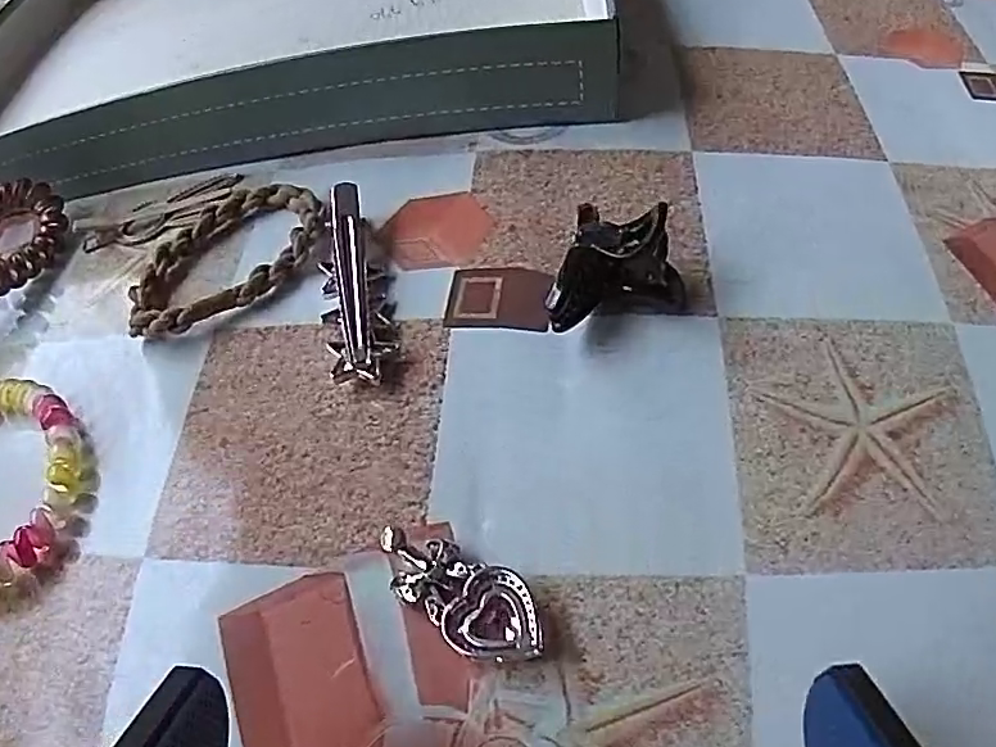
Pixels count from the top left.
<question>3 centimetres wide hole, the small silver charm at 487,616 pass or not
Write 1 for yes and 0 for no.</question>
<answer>1</answer>
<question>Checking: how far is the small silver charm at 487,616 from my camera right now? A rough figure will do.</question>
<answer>The photo places the small silver charm at 487,616 at a depth of 15 centimetres.</answer>
